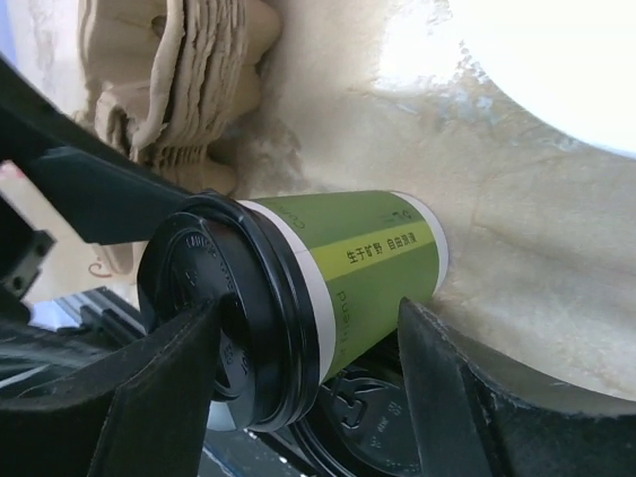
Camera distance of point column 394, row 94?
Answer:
About 21.8 cm.
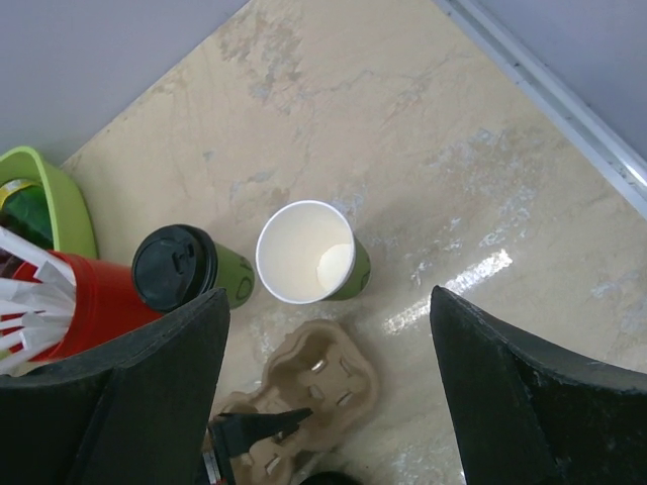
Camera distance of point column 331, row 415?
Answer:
About 39.6 cm.
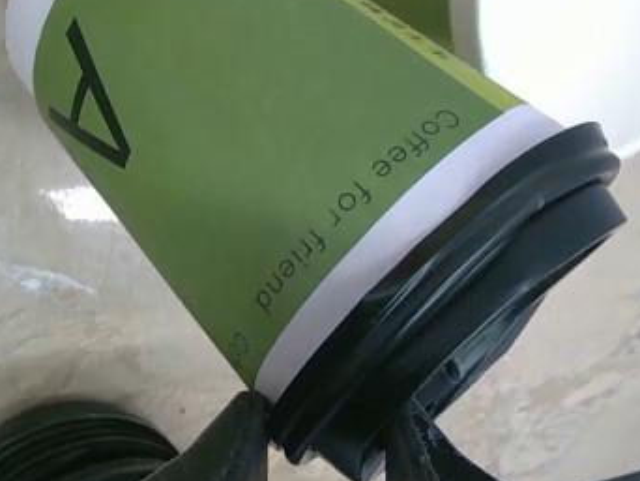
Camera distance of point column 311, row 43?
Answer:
About 12.9 cm.
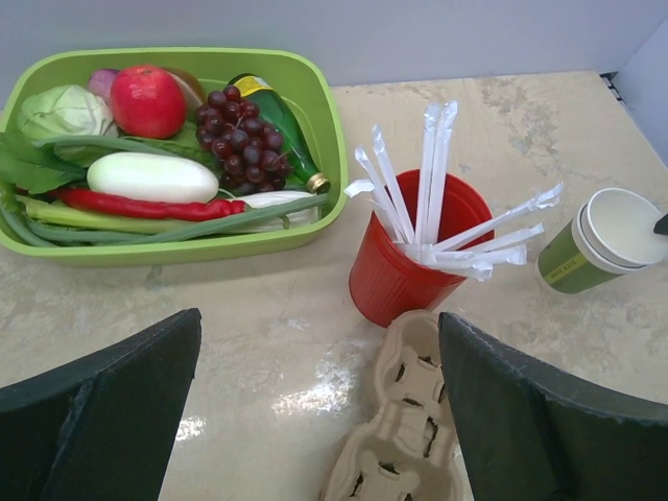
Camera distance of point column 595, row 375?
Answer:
About 46.5 cm.
